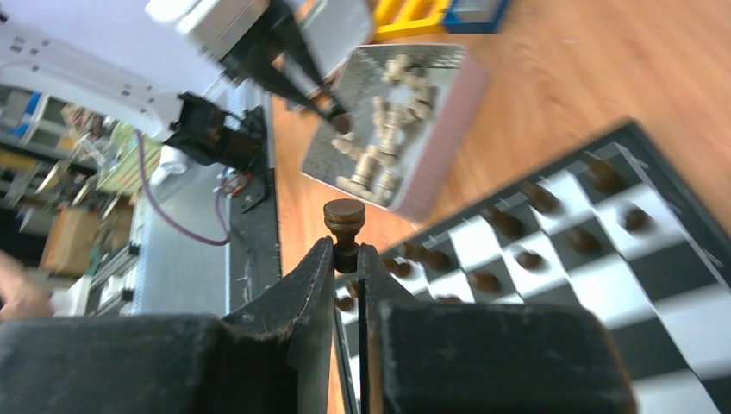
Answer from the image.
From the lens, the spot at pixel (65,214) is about 3.147 m away.
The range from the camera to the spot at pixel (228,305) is 0.559 m.
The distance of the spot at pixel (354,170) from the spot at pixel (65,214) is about 3.698 m.
